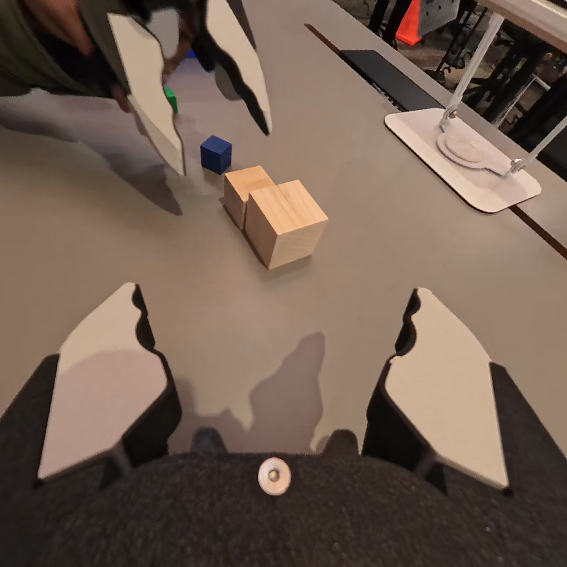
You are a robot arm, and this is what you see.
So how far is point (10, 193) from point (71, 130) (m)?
0.104 m
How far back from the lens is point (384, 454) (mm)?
70 mm
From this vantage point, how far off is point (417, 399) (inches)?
2.7 in
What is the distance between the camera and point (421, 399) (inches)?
2.7 in
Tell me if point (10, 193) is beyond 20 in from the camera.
no
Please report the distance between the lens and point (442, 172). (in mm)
387 mm
